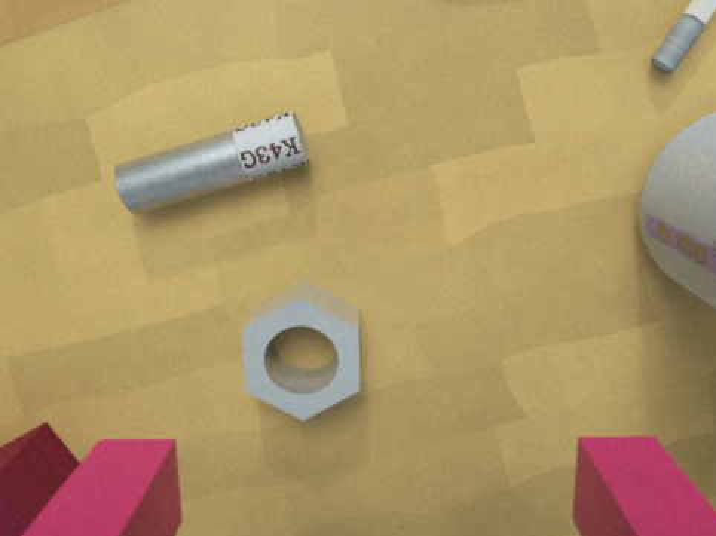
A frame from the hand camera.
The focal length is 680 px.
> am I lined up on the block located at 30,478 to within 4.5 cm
no
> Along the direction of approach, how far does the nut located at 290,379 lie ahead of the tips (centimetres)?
7.8 cm
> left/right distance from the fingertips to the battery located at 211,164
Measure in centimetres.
left by 4.3 cm
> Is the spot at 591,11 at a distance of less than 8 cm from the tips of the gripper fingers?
no
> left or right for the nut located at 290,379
left
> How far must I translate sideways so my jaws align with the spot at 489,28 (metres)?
right by 0.030 m
